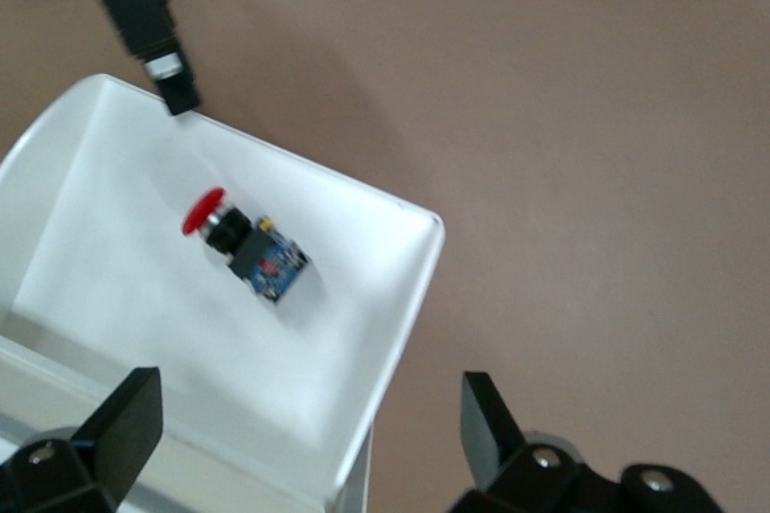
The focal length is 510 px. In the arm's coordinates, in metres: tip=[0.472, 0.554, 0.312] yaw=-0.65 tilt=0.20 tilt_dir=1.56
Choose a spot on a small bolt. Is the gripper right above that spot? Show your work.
Small bolt: at (654, 479)
Where the gripper would land: (363, 299)
Error right in the picture ≈ 0.075 m
Error up in the picture ≈ 0.002 m
Picture right, in the arm's axes = (cos(yaw), sin(yaw)) = (cos(-0.65), sin(-0.65)) = (0.796, -0.605)
Picture up, in the arm's axes = (-sin(yaw), cos(yaw)) = (0.605, 0.796)
Move = error right × picture right + error up × picture up = 0.075 × (0.796, -0.605) + 0.002 × (0.605, 0.796) = (0.061, -0.044) m
Target = tip + move = (0.472, 0.554) + (0.061, -0.044) = (0.533, 0.510) m
Distance to move = √(0.061² + (-0.044)²) = 0.075 m
Lined up (within 0.02 m)? 0.075 ≥ 0.02, so no
